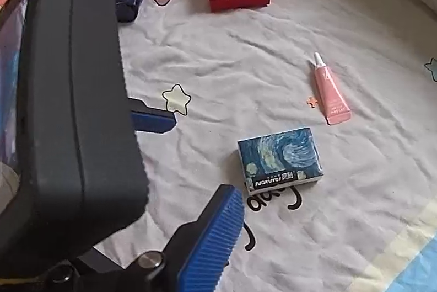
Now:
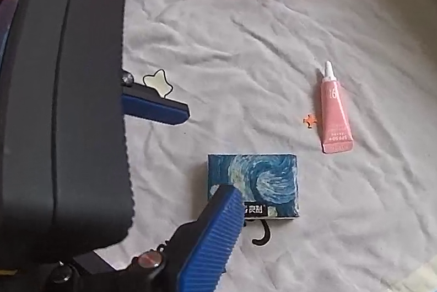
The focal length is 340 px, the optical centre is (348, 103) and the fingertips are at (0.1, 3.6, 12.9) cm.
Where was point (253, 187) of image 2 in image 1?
[281, 159]
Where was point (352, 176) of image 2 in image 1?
[356, 139]
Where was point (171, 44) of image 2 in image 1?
[180, 62]
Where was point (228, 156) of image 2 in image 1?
[255, 139]
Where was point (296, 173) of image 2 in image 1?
[313, 141]
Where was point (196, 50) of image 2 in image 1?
[203, 63]
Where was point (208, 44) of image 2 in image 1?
[212, 57]
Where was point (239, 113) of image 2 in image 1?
[253, 107]
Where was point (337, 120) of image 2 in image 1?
[334, 97]
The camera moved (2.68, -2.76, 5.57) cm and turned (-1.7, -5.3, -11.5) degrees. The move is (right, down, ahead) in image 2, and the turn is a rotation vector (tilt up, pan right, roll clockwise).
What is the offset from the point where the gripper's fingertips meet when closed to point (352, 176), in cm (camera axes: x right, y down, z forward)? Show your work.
Match in image 1: (356, 139)
Lens distortion: small
Without the rotation = (356, 139) rotated by (1.7, 5.3, 11.5) degrees = (381, 133)
Shift in y = 133 − 176 = -43 px
Pixels from centre = 133 − 103 = 30 px
Depth = (focal length × move down − pixels from centre × move ahead) / shift = (340 × (-2.76) − 30 × 5.57) / (-43) = (-938.4 − 167.1) / (-43) = -1105.5 / (-43) = 25.7 cm
Right of the camera = (x − centre x) × depth / focal length = (352 − 348) × 25.7 / 340 = 0.3 cm
Down from the camera = (y − centre y) × depth / focal length = (176 − 103) × 25.7 / 340 = 5.5 cm
Offset = (right, down, depth) − fingertips = (0.3, 5.5, 25.7) − (0.1, 3.6, 12.9) = (0.2, 1.9, 12.8) cm
Would closing now pinch that exact spot? no
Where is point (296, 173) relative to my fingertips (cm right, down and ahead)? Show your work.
Match in image 1: (313, 141)
Lens distortion: small
Without the rotation = (313, 141) rotated by (1.7, 5.3, 11.5) degrees = (339, 126)
Shift in y = 126 − 173 = -47 px
Pixels from centre = 126 − 103 = 23 px
Depth = (focal length × move down − pixels from centre × move ahead) / shift = (340 × (-2.76) − 23 × 5.57) / (-47) = (-938.4 − 128.11) / (-47) = -1066.51 / (-47) = 22.7 cm
Right of the camera = (x − centre x) × depth / focal length = (296 − 348) × 22.7 / 340 = -3.5 cm
Down from the camera = (y − centre y) × depth / focal length = (173 − 103) × 22.7 / 340 = 4.7 cm
Offset = (right, down, depth) − fingertips = (-3.5, 4.7, 22.7) − (0.1, 3.6, 12.9) = (-3.6, 1.1, 9.8) cm
Would closing now pinch that exact spot? no
